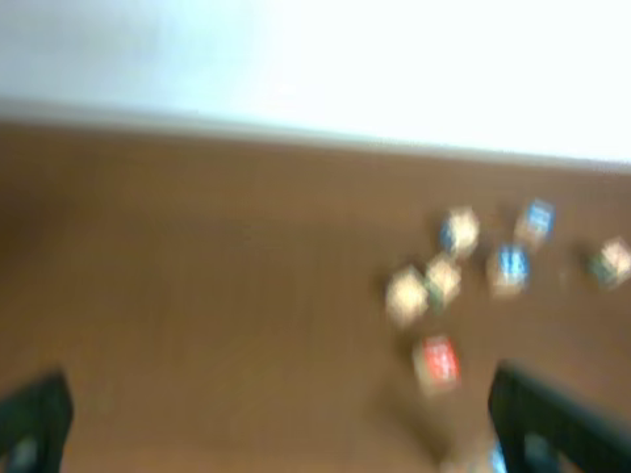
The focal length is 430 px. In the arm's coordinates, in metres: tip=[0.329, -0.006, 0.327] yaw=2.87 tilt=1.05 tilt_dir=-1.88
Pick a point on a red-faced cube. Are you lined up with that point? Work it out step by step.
Red-faced cube: pixel (435, 360)
Spot straight below the gripper: below the picture
Error right in the picture: about 0.170 m
Error up in the picture: about 0.108 m
Picture right, in the arm's axes = (cos(yaw), sin(yaw)) = (cos(2.87), sin(2.87)) = (-0.963, 0.268)
Picture up, in the arm's axes = (-sin(yaw), cos(yaw)) = (-0.268, -0.963)
Move = error right * picture right + error up * picture up = 0.170 * (-0.963, 0.268) + 0.108 * (-0.268, -0.963) = (-0.193, -0.058) m
Target = tip + move = (0.329, -0.006) + (-0.193, -0.058) = (0.136, -0.064) m
Length of the move = sqrt((-0.193)^2 + (-0.058)^2) = 0.202 m
Lined up (within 0.02 m)? 0.202 >= 0.02, so no
